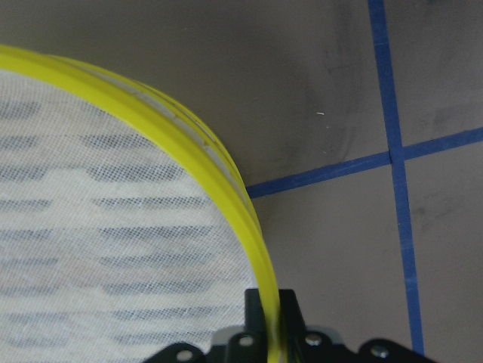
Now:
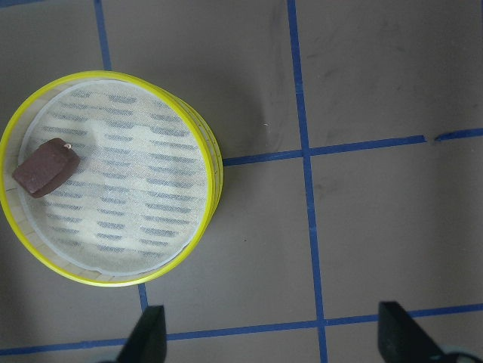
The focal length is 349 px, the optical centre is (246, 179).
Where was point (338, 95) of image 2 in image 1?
[453, 40]
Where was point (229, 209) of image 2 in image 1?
hidden
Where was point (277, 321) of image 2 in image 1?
out of view
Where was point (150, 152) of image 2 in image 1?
[100, 227]
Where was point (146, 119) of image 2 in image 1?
[72, 151]
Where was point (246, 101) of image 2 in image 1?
[279, 72]
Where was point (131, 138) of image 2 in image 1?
[47, 202]
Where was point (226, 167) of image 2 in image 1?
[254, 202]
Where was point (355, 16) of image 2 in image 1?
out of view
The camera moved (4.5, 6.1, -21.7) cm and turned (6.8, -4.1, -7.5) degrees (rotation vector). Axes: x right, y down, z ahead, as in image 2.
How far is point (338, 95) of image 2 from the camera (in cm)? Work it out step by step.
Same point in image 1: (453, 40)
Lens distortion: small
With the camera's turn undone = (453, 40) rotated by (-6.8, 4.1, 7.5) degrees = (494, 110)
Shift in x = 494 − 338 = 156 px
Pixels from centre = 494 − 246 = 248 px
Depth = (focal length × move right − pixels from centre × move ahead) ÷ shift = (349 × 4.5 − 248 × (-21.7)) ÷ 156 = (1570.5 − (-5381.6)) ÷ 156 = 6952.1 ÷ 156 = 44.6 cm
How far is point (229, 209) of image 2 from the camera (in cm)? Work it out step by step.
Same point in image 1: hidden, so can't triangulate
Depth ≈ 46.8 cm
